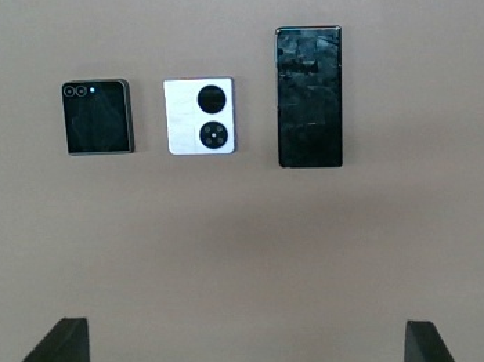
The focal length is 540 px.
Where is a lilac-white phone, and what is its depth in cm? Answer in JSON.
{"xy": [201, 116], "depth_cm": 59.4}
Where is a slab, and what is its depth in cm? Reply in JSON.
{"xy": [310, 96], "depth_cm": 58.8}
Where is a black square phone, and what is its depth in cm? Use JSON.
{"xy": [97, 116], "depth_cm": 59.6}
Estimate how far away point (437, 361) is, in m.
0.124
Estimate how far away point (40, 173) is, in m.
0.622
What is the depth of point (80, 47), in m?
0.594
